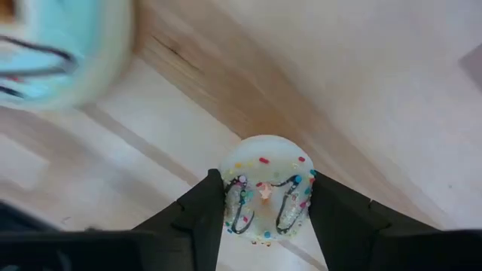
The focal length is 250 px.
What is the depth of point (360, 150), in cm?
12.4
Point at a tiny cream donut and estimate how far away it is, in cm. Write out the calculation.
Location: (266, 170)
Edge pixels: (225, 193), (311, 184)
Size in pixels = √((311 - 225)² + (193 - 184)²) = 86 px
True size ≈ 3.4 cm
Distance = focal length · true size / size in pixels = 250 · 3.4 / 86 = 9.9 cm
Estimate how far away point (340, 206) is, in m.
0.075
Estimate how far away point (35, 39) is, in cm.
7.6
